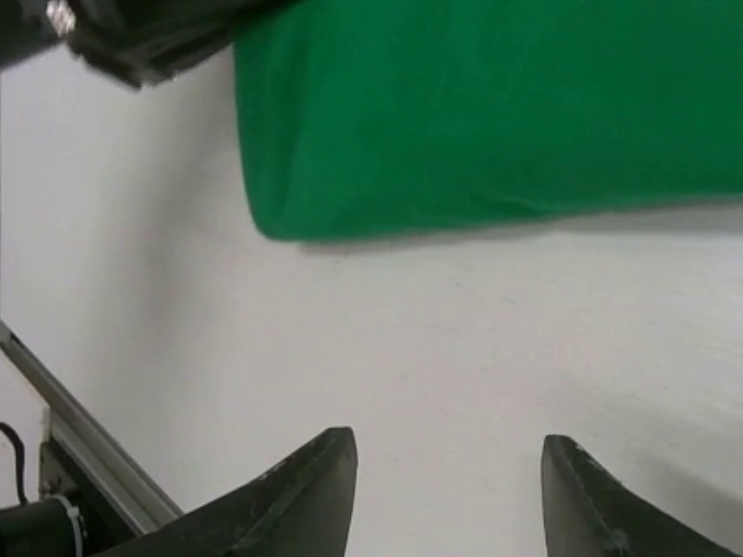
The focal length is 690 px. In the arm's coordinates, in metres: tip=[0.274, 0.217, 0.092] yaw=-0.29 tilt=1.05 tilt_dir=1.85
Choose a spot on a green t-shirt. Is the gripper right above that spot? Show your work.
Green t-shirt: at (527, 89)
Going straight down, the gripper lands at: (631, 420)
Offset right in the image ≈ -0.031 m
Offset up in the image ≈ 0.100 m
Image right, in the arm's axes = (cos(yaw), sin(yaw)) = (cos(-0.29), sin(-0.29)) = (0.958, -0.286)
Image up, in the arm's axes = (-sin(yaw), cos(yaw)) = (0.286, 0.958)
Move = offset right × image right + offset up × image up = -0.031 × (0.958, -0.286) + 0.100 × (0.286, 0.958) = (-0.001, 0.105) m
New position = tip + move = (0.274, 0.217) + (-0.001, 0.105) = (0.273, 0.322) m
Distance to move = √((-0.001)² + 0.105²) = 0.105 m
Lined up (within 0.02 m)? 0.105 ≥ 0.02, so no
